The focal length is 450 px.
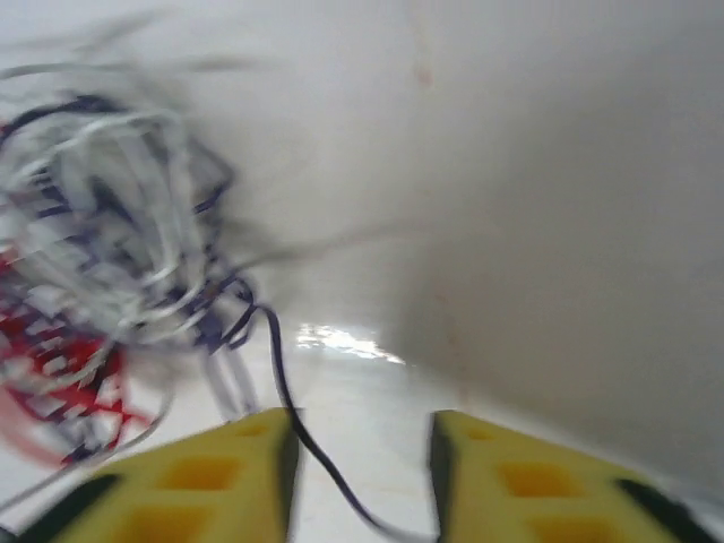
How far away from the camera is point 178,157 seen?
121 millimetres

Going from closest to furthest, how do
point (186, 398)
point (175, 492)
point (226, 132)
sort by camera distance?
point (175, 492), point (226, 132), point (186, 398)

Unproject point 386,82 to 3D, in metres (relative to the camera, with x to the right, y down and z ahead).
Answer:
(0.006, -0.040, 0.094)

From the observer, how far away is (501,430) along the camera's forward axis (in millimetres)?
81

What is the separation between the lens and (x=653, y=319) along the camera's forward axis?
8.5 centimetres

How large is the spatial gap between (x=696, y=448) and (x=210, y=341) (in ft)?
0.399

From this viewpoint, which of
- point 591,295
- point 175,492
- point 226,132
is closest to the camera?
point 175,492

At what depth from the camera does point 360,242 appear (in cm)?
10.6

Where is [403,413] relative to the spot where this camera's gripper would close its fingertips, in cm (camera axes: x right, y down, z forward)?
(1.0, 0.2, 1.9)

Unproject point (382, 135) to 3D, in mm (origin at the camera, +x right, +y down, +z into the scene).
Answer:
(5, -30, 97)

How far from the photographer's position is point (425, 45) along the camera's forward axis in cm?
8.9

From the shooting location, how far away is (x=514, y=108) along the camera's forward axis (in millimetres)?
85

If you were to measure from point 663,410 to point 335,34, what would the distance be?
0.103 metres

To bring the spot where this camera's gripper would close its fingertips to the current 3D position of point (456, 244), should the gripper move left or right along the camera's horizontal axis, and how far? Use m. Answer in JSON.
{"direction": "right", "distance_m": 0.020}

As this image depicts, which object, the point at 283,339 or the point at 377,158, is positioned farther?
the point at 283,339

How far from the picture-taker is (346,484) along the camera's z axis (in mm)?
126

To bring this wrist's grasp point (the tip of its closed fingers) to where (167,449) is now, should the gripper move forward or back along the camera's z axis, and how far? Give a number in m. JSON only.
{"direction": "back", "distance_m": 0.022}

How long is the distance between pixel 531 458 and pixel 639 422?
0.117ft

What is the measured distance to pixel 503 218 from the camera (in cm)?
9.1

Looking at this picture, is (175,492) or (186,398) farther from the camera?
(186,398)

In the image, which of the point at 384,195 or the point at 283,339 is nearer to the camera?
the point at 384,195

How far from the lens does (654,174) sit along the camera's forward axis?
0.079 metres

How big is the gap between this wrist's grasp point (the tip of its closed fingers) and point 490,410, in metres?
0.030

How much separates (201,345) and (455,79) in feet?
0.336

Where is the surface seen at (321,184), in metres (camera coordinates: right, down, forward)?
(-0.009, -0.021, 0.106)

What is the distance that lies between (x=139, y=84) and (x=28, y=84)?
0.048 metres
